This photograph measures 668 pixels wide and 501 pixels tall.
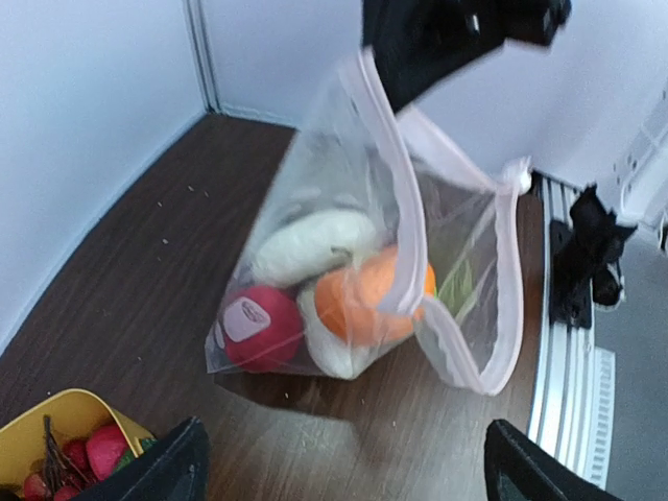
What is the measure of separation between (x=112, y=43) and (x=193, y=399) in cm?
56.4

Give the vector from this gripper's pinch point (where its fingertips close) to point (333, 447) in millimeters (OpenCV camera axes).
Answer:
(-11, 139, 235)

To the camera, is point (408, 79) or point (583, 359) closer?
point (408, 79)

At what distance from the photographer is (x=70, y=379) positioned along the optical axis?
344mm

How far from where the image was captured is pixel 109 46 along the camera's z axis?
41.6 cm

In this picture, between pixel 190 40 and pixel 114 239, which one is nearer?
pixel 114 239

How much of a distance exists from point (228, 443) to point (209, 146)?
51.6 centimetres

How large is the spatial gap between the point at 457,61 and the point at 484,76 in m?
0.45

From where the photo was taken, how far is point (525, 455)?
6.9cm

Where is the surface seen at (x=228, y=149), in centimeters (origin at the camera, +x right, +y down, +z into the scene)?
(-21.2, -20.6, 60.4)

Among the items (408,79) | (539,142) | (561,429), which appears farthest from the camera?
(539,142)

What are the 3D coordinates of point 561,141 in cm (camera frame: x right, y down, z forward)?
(39.1, -21.5, 52.2)

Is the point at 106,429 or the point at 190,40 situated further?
the point at 190,40

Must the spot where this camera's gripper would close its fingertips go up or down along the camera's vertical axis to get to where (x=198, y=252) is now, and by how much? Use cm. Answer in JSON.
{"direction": "up", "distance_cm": 6.6}

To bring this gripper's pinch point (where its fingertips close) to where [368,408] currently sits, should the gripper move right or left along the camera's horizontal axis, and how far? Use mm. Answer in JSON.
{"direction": "right", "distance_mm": 27}

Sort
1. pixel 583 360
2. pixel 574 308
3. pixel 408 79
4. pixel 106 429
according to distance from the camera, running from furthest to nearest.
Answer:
pixel 574 308
pixel 583 360
pixel 106 429
pixel 408 79

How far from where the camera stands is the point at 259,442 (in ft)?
1.07

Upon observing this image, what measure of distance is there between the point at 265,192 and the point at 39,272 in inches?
16.16

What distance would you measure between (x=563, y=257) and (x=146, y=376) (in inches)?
22.83

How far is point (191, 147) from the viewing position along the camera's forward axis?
0.61 metres

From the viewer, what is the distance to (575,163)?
0.54 m

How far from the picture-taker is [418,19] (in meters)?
0.11

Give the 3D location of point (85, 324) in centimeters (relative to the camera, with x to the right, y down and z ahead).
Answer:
(-35.6, 8.7, 39.1)

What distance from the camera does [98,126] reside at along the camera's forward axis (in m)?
0.47

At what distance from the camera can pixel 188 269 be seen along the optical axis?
0.45 m

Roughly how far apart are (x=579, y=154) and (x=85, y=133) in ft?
2.83

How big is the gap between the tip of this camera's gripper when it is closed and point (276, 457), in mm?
280
